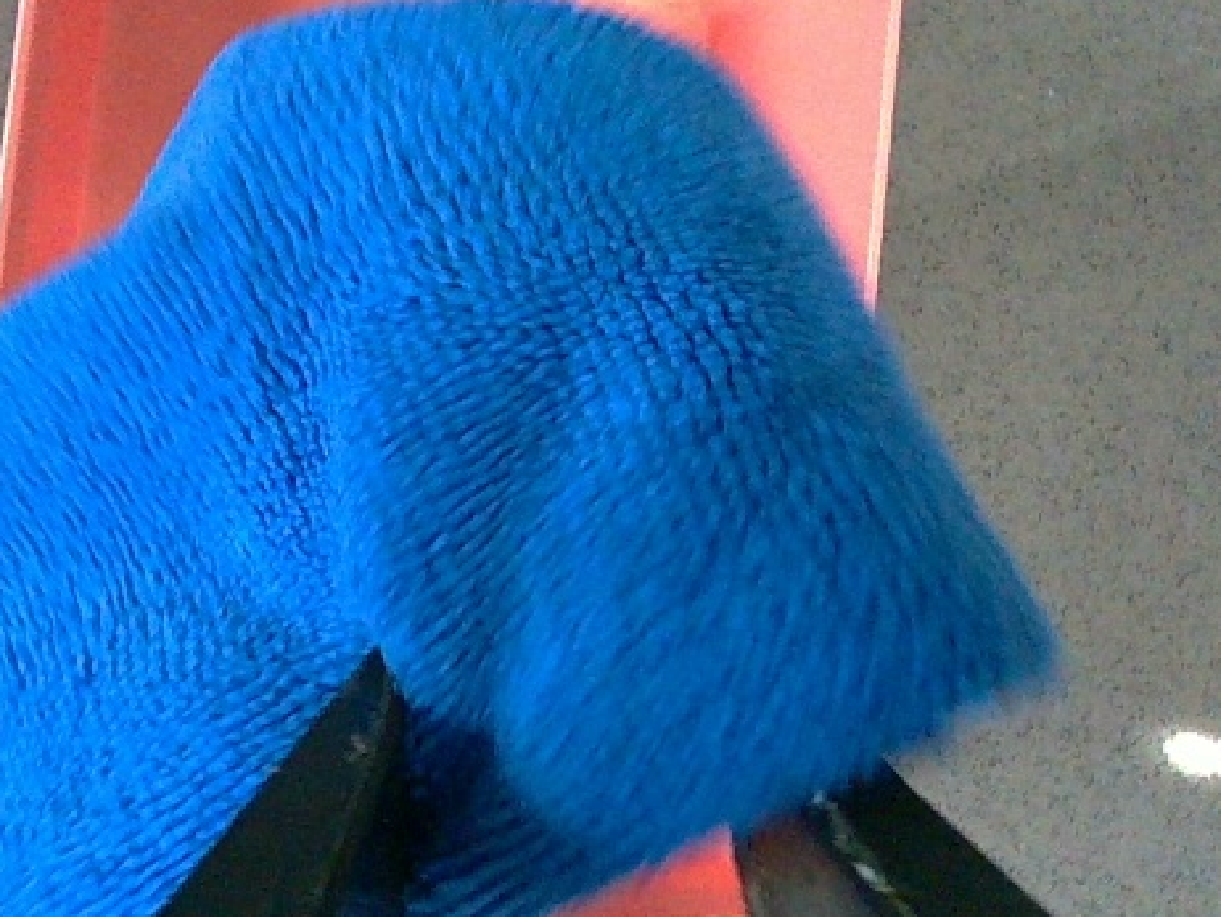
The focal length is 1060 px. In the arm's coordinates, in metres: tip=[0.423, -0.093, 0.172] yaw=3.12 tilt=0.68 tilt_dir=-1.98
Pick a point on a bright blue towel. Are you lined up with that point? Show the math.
Bright blue towel: pixel (408, 508)
Where the gripper would land if it went straight down: (540, 677)
Gap right in the picture: about -0.014 m
Gap up in the picture: about 0.016 m
Picture right, in the arm's axes = (cos(yaw), sin(yaw)) = (cos(3.12), sin(3.12)) = (-1.000, 0.022)
Picture up, in the arm's axes = (-sin(yaw), cos(yaw)) = (-0.022, -1.000)
Move = gap right * picture right + gap up * picture up = -0.014 * (-1.000, 0.022) + 0.016 * (-0.022, -1.000) = (0.014, -0.016) m
Target = tip + move = (0.423, -0.093) + (0.014, -0.016) = (0.437, -0.109) m
Distance to move = sqrt(0.014^2 + (-0.016)^2) = 0.021 m
Lined up (within 0.02 m)? 0.021 >= 0.02, so no
